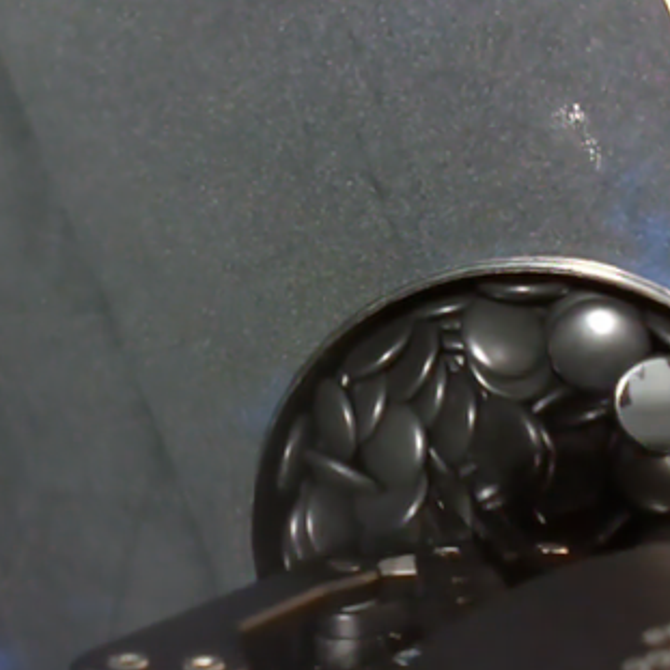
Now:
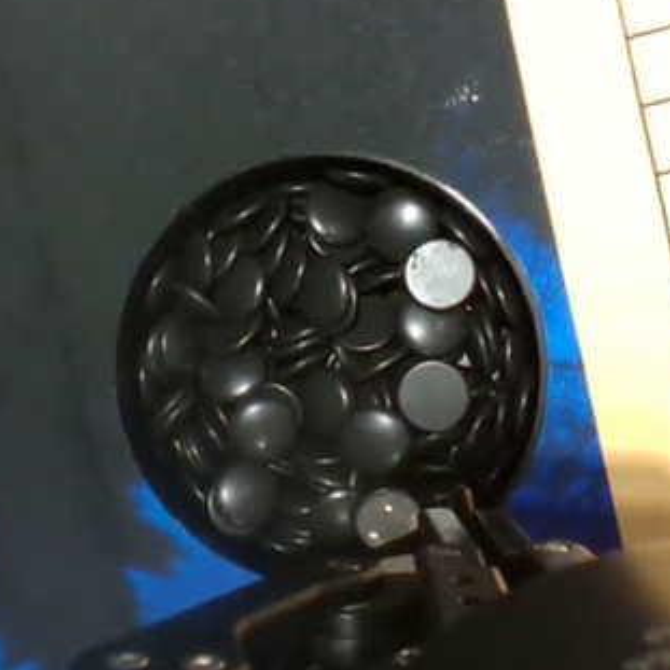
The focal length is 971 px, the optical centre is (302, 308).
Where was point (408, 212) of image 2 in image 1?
[601, 322]
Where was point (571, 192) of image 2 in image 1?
out of view
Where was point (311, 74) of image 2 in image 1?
[433, 152]
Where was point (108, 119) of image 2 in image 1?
[197, 244]
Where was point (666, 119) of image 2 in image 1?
out of view
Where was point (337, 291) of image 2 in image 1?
[522, 438]
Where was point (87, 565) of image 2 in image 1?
out of view
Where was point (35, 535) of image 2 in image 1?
out of view
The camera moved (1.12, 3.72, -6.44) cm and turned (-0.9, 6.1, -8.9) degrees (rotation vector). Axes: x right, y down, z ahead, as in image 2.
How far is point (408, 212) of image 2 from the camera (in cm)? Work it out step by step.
Same point in image 1: (601, 322)
Lens distortion: small
Without the rotation = (601, 322) rotated by (0.9, -6.1, 8.9) degrees = (487, 344)
Disparity in y = 344 − 212 = 132 px
Pixels from centre = 344 − 308 = 36 px
Depth = (focal length × move down − pixels from centre × move ahead) ÷ disparity = (971 × 3.72 − 36 × (-6.44)) ÷ 132 = (3612.12 − (-231.84)) ÷ 132 = 3843.96 ÷ 132 = 29.1 cm
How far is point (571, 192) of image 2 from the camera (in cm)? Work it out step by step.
Same point in image 1: out of view, so can't triangulate
Depth ≈ 32.2 cm
